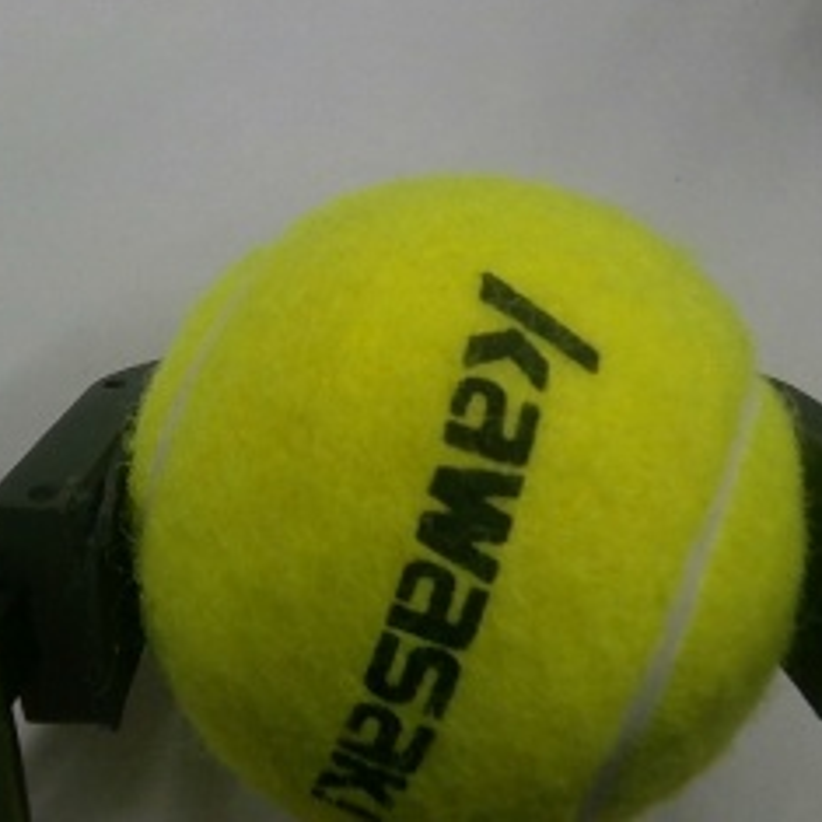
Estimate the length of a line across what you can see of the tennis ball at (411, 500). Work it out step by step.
Real size ≈ 4.7 cm
Endpoints: (134, 500), (799, 500)
Apparent size = 799 - 134 = 665 px
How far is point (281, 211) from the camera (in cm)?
13.6
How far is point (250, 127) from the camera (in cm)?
14.3
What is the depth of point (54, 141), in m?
0.133
